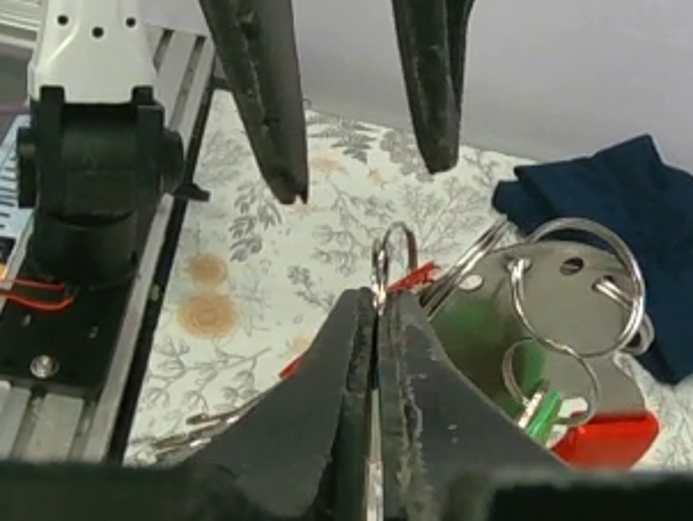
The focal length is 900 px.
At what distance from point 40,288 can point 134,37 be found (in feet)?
0.597

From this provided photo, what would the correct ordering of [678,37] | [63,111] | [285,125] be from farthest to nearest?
[678,37] → [63,111] → [285,125]

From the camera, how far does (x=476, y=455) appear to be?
0.271ft

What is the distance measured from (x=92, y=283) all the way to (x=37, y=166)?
0.356ft

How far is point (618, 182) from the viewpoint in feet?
2.489

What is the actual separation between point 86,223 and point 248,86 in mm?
424

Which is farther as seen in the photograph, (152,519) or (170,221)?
(170,221)

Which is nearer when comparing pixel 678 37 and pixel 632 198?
pixel 632 198

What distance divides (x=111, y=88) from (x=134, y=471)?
47.3cm

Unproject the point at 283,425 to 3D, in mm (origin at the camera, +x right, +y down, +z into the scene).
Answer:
(-6, 16, 91)

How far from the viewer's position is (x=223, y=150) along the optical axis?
721 millimetres

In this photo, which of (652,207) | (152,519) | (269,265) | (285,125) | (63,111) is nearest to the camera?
(152,519)

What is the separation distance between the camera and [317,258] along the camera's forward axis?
0.660 meters

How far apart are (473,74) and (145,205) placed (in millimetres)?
418

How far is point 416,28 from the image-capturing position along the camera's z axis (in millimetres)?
131

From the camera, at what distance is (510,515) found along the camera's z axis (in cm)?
3.4

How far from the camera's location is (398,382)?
103 mm

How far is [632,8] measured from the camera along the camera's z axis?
0.778m

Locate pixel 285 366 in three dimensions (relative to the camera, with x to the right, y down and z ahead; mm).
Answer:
(-39, 67, 586)

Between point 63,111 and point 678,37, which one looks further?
point 678,37

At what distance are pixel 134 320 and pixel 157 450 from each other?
95mm

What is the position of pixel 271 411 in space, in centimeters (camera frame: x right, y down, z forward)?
(-0.8, 1.6, 9.5)

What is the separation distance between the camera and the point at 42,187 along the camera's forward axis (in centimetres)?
49.0
